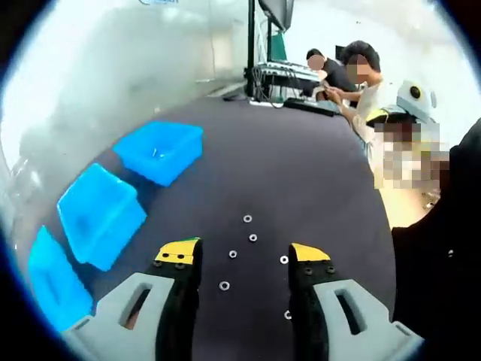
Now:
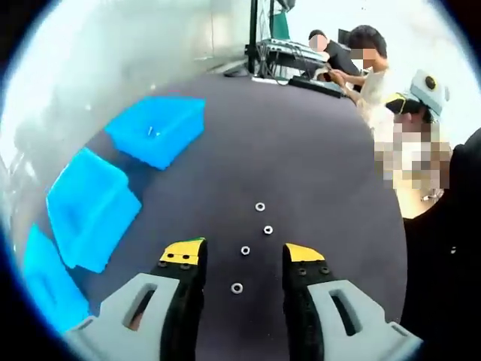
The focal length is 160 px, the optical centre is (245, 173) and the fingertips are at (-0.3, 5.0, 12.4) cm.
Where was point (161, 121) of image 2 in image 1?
[164, 144]
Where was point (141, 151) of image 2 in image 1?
[147, 170]
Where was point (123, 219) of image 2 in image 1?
[130, 227]
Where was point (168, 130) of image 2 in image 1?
[172, 152]
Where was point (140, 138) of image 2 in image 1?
[145, 159]
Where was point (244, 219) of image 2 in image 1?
[236, 229]
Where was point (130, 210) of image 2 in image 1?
[137, 219]
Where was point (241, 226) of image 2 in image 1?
[233, 235]
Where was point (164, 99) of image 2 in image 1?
[167, 124]
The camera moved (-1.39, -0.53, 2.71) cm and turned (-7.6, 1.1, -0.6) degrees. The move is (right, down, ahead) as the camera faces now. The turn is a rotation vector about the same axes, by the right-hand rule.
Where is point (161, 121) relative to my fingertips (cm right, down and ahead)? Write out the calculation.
In image 1: (164, 144)
Lens distortion: too large to triangulate
Estimated depth ≈ 27.0 cm
Right of the camera ≈ -16.4 cm
Down from the camera ≈ -10.1 cm
Offset = (right, down, depth) − fingertips = (-16.4, -10.1, 27.0) − (-0.3, 5.0, 12.4) = (-16.1, -15.1, 14.6) cm
Would the fingertips close on that exact spot? no
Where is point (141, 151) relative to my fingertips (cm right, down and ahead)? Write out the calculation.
In image 1: (147, 170)
Lens distortion: too large to triangulate
Estimated depth ≈ 17.9 cm
Right of the camera ≈ -13.8 cm
Down from the camera ≈ -2.9 cm
Offset = (right, down, depth) − fingertips = (-13.8, -2.9, 17.9) − (-0.3, 5.0, 12.4) = (-13.5, -7.9, 5.5) cm
Would the fingertips close on that exact spot? no
